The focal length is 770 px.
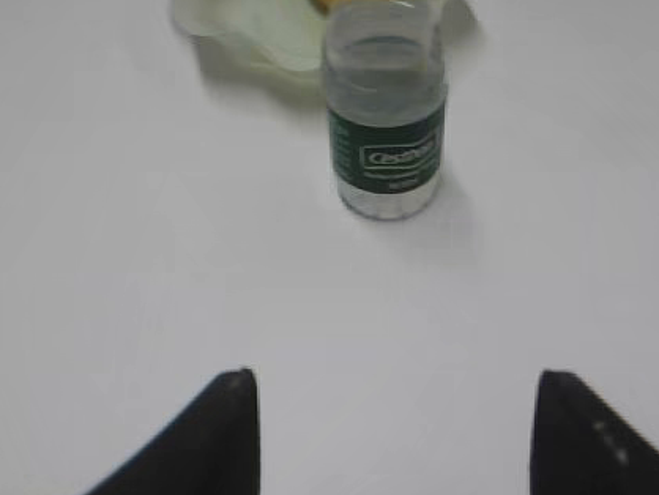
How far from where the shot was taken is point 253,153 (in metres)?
0.469

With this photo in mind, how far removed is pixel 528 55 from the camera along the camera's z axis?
1.669 ft

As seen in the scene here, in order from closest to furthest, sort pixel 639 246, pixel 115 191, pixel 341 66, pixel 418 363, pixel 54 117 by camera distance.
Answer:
pixel 341 66 < pixel 418 363 < pixel 639 246 < pixel 115 191 < pixel 54 117

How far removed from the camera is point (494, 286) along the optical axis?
406 mm

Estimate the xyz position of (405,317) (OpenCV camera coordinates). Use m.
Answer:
(0.039, 0.036, 0.398)

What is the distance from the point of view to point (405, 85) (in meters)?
0.356

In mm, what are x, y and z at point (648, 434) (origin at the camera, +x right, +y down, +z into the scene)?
(148, 86, 356)

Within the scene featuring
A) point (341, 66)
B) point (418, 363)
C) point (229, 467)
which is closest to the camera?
point (229, 467)

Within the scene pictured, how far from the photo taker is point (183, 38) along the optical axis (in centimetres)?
53.2

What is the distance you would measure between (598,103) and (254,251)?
0.236 meters

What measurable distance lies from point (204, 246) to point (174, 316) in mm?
45

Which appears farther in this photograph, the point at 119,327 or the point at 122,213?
the point at 122,213

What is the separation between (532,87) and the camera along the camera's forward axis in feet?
1.610

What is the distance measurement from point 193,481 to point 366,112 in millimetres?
295

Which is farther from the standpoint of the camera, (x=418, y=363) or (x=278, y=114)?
(x=278, y=114)

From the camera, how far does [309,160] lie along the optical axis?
1.522 ft

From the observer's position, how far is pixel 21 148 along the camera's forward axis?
0.479 metres

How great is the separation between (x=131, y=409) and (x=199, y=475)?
0.302 m

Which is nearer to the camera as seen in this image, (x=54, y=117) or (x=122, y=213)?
(x=122, y=213)

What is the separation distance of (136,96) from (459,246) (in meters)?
0.231

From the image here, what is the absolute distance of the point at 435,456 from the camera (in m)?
0.356

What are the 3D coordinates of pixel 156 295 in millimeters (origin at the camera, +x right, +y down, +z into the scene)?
(-90, 25, 414)

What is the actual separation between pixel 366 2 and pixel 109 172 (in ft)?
0.677
